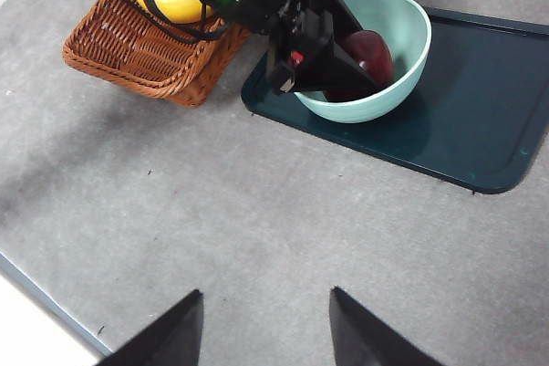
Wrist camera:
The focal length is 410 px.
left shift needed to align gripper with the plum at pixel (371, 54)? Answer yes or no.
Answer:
No
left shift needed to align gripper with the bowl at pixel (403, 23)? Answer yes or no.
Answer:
No
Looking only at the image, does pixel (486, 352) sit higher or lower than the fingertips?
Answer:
Lower
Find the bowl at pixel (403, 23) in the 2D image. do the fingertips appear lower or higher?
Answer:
Lower
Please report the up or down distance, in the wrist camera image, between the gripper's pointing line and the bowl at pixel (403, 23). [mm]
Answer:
Up: 87 millimetres
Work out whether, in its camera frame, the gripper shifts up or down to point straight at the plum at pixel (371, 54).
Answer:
Up
